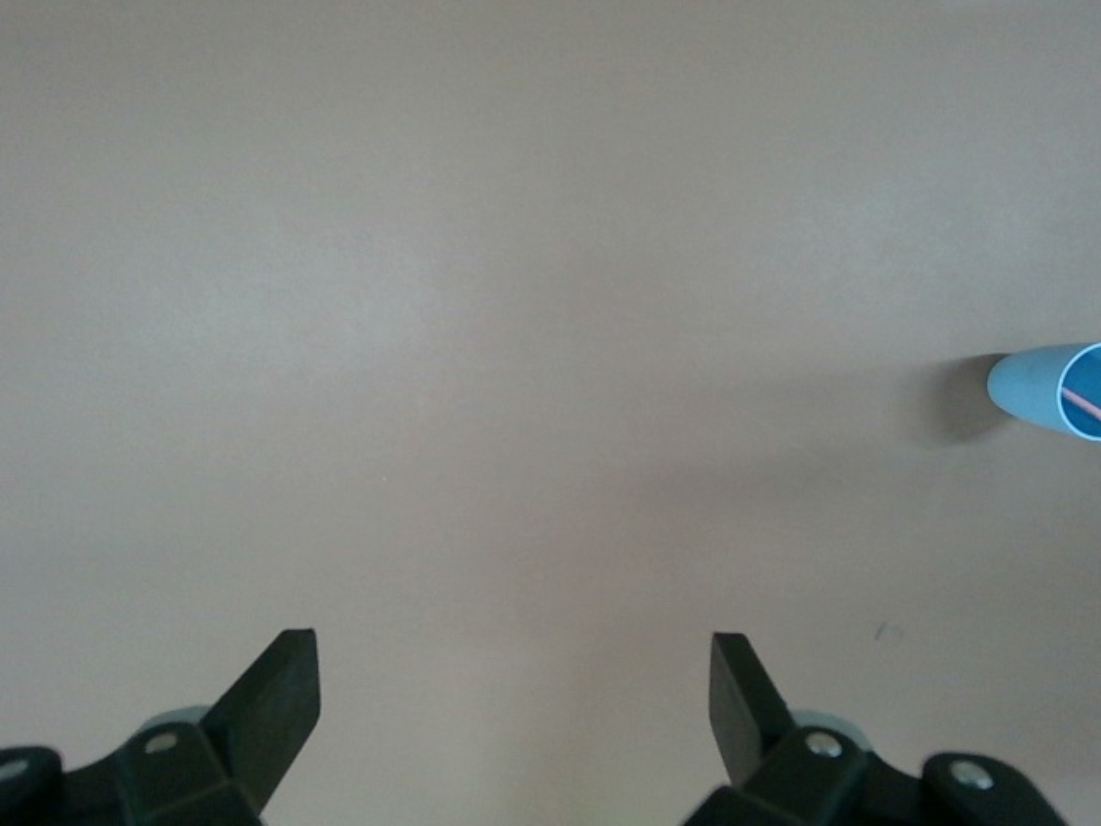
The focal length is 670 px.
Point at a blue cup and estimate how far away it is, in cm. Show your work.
Location: (1038, 386)
Opposite edges: (1043, 346), (1043, 427)
Size in pixels = 427 - 346 = 81 px
Real size ~ 6.8 cm
Depth = focal length * real size / size in pixels = 670 * 6.8 / 81 = 56.2 cm
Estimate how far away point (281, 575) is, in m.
0.631
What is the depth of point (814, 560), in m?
0.634
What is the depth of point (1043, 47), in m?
0.579
